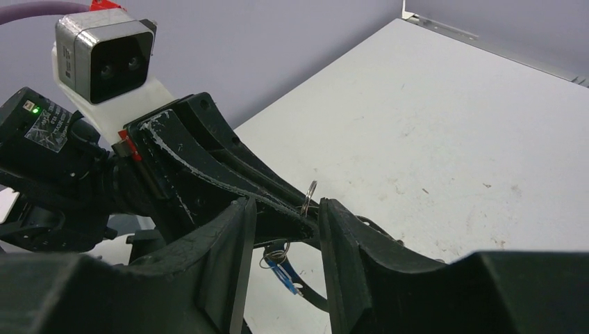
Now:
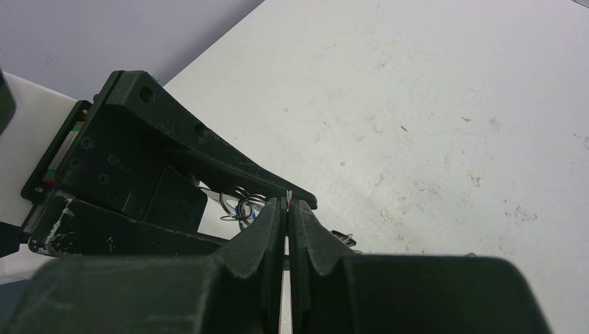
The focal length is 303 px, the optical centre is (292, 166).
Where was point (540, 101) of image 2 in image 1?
[562, 172]
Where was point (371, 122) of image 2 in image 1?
[393, 184]
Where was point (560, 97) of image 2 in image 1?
[583, 169]
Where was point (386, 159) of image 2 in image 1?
[407, 218]
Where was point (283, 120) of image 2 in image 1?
[312, 178]
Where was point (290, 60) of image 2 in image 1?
[322, 129]
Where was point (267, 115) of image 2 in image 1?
[298, 173]
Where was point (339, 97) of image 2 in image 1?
[365, 160]
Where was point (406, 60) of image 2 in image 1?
[428, 132]
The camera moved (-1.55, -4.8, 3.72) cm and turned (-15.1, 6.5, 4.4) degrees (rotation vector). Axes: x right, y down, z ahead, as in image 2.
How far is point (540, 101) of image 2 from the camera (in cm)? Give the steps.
Match in image 1: (562, 172)
Lens distortion: small
Without the rotation = (562, 172) rotated by (15.1, -6.5, -4.4) degrees = (511, 75)
Shift in x = 511 − 540 = -29 px
Pixels from centre = 511 − 292 = 219 px
Depth = (focal length × move right − pixels from centre × move ahead) ÷ shift = (303 × (-1.55) − 219 × 3.72) ÷ (-29) = (-469.65 − 814.68) ÷ (-29) = -1284.33 ÷ (-29) = 44.3 cm
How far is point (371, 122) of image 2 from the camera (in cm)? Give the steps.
Match in image 1: (393, 184)
Lens distortion: small
Without the rotation = (393, 184) rotated by (15.1, -6.5, -4.4) degrees = (356, 97)
Shift in y = 97 − 122 = -25 px
Pixels from centre = 97 − 166 = -69 px
Depth = (focal length × move down − pixels from centre × move ahead) ÷ shift = (303 × (-4.8) − (-69) × 3.72) ÷ (-25) = (-1454.4 − (-256.68)) ÷ (-25) = -1197.72 ÷ (-25) = 47.9 cm
